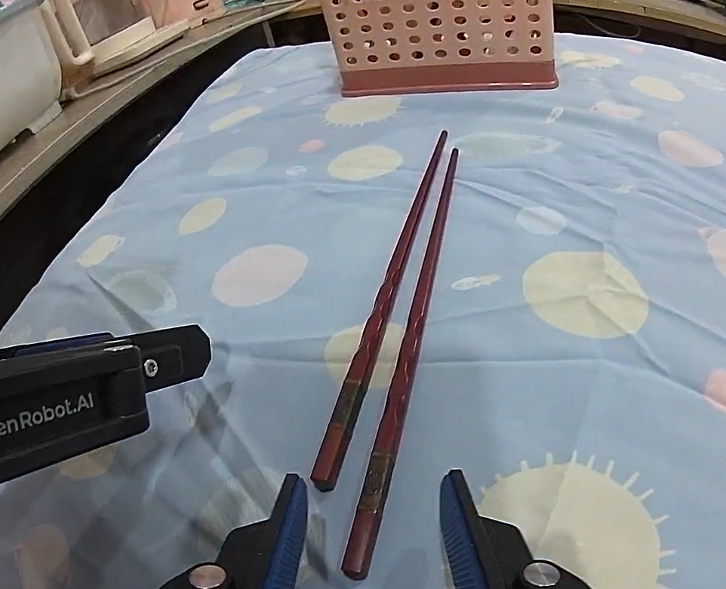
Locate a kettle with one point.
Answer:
(108, 9)

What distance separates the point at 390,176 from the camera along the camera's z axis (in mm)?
269

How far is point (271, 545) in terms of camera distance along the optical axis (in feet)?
0.268

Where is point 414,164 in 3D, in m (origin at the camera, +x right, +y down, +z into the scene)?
(0.030, -0.078, 0.272)

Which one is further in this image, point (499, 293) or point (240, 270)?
point (240, 270)

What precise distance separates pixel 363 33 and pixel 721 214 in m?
0.293

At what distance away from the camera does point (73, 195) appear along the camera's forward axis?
674mm

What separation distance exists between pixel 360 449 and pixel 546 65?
334 millimetres

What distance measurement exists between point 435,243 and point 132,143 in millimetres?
629

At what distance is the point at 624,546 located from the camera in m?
0.106

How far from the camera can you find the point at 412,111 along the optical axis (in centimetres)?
33.1

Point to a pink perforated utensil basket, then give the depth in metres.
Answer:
(437, 17), 0.317 metres

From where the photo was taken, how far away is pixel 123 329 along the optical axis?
0.737 feet

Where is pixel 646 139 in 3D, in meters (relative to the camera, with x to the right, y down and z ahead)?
(0.182, -0.110, 0.256)

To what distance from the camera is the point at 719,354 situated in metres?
0.141

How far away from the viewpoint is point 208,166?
345mm

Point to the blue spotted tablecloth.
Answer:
[711,334]

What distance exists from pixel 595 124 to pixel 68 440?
12.93 inches

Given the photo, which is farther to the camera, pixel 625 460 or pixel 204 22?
pixel 204 22

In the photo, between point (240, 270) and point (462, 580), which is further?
point (240, 270)
